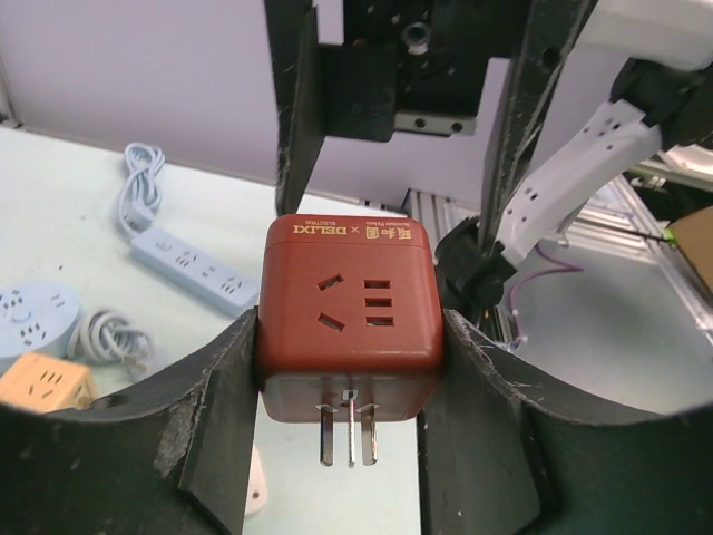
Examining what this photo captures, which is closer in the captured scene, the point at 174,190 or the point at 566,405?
the point at 566,405

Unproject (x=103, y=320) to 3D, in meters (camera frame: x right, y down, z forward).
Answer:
(-0.254, 0.049, 0.427)

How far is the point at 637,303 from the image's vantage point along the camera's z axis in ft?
2.439

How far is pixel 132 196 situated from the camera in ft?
2.007

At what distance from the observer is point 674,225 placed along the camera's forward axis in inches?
36.65

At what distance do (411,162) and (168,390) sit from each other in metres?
0.748

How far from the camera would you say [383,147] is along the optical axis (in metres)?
0.770

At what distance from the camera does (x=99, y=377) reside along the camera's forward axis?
43.3 centimetres

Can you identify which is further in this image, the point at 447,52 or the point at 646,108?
the point at 646,108

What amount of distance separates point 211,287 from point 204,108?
0.372m

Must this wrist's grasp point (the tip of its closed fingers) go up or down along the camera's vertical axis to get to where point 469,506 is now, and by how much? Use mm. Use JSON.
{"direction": "down", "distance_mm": 44}

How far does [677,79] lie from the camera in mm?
407

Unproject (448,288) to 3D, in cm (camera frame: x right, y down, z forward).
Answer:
(11.0, 2.2, 54.5)

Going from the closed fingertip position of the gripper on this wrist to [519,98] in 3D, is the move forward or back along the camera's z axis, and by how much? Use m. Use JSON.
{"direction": "forward", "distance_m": 0.027}

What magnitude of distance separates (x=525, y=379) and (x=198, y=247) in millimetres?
570

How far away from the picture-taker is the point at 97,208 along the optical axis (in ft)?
1.980

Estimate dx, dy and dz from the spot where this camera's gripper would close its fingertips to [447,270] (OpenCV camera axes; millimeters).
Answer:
(106, -18, 374)

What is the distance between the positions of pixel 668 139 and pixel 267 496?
511 mm

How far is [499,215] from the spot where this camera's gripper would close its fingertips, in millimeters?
79

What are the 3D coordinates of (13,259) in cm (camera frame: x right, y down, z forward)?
(-41.1, -1.4, 51.1)

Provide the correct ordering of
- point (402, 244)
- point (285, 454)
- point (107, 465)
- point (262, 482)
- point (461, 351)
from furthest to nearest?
point (285, 454) → point (262, 482) → point (402, 244) → point (461, 351) → point (107, 465)

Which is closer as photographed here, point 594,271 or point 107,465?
point 107,465

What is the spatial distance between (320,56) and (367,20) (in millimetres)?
28

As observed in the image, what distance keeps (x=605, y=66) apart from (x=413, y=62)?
1.972 feet

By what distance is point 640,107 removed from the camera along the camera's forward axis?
0.432m

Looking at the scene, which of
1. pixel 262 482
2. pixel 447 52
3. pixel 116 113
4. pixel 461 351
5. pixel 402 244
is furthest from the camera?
pixel 116 113

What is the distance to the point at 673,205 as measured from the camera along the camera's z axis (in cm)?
132.6
